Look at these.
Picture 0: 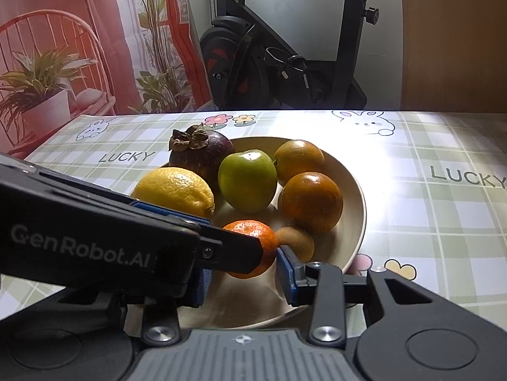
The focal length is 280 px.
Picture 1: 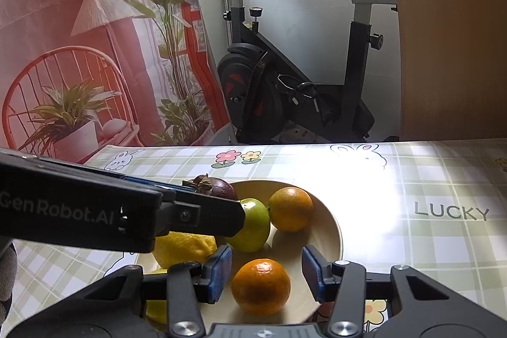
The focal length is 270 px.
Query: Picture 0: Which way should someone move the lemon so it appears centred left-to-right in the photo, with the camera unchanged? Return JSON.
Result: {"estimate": "right"}
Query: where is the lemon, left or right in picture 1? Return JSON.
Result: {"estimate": "left"}
